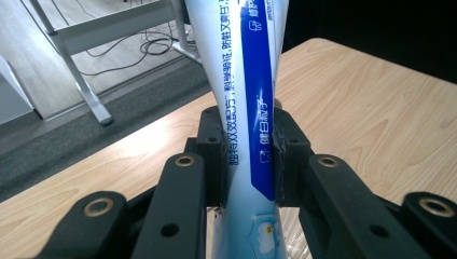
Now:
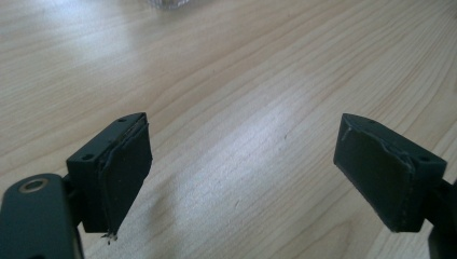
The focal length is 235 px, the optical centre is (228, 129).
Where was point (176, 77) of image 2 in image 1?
out of view
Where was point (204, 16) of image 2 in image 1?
out of view
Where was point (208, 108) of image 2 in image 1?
out of view
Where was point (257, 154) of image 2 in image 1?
out of view
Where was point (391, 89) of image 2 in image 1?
out of view
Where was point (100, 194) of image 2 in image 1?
on the gripper
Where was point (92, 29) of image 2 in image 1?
out of view
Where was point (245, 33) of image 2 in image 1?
out of view
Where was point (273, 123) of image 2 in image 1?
out of view
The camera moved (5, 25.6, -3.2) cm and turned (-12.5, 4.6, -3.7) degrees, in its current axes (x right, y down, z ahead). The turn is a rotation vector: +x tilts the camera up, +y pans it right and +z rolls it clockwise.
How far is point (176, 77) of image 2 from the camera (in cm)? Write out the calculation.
In image 1: out of view, so can't triangulate
Estimated depth: about 16.2 cm
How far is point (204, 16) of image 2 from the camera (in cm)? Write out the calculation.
In image 1: out of view, so can't triangulate
Estimated depth: about 20.1 cm
